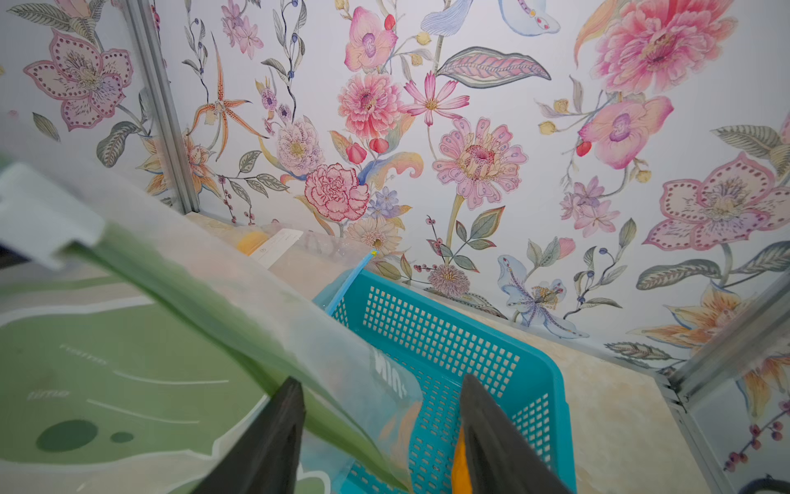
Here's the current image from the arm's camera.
Centering the claw on the orange mango seen at [458, 466] means moving it 8.2 cm right and 27.6 cm down.
Relative to the camera, the orange mango seen at [458, 466] sits at a depth of 31.9 cm.
The depth of the blue zipper strip seen at [350, 278] is 45.6 cm.
